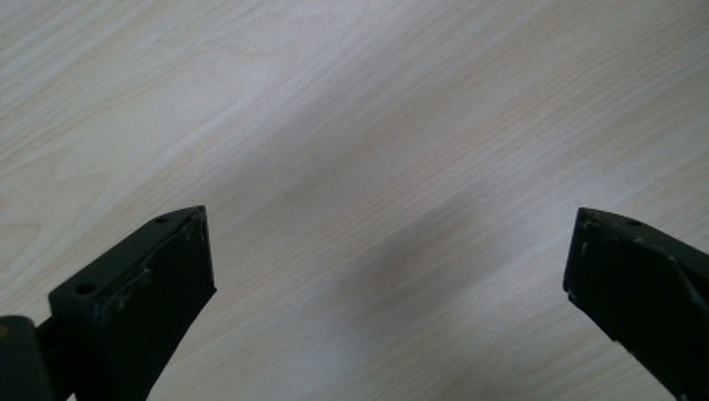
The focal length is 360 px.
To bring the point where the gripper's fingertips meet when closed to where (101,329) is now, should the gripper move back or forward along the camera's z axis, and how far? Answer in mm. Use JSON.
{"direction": "back", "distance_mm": 60}

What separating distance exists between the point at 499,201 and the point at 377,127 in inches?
2.28

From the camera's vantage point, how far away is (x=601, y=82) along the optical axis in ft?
0.467

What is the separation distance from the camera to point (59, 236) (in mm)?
166

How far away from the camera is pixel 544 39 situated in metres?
0.145

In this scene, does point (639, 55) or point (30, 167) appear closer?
point (639, 55)

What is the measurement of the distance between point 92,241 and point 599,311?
19.3 centimetres

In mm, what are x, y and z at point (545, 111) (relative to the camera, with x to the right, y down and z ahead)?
(76, -36, 144)

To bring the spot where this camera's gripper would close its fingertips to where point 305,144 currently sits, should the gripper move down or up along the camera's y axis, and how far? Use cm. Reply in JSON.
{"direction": "up", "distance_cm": 3.1}

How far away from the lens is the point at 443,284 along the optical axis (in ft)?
0.486

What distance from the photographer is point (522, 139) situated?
145mm

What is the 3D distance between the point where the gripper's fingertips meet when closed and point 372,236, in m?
0.038

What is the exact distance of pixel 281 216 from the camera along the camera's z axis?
155 mm

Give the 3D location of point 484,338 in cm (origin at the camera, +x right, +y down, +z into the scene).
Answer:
(5.2, 5.6, 14.6)

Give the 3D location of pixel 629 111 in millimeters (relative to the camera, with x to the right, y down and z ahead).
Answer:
(108, -35, 141)

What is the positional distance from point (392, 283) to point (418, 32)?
104mm

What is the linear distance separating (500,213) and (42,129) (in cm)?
20.8

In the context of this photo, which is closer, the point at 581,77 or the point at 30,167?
the point at 581,77

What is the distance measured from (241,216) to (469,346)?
10.9 cm

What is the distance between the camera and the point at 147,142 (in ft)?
0.530

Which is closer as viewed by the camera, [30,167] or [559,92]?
[559,92]

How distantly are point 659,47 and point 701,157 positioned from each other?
0.046 meters

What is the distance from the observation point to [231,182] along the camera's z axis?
157 mm

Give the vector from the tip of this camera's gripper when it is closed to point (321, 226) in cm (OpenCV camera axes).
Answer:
(-2.3, 0.3, 4.0)

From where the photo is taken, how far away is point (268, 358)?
156mm
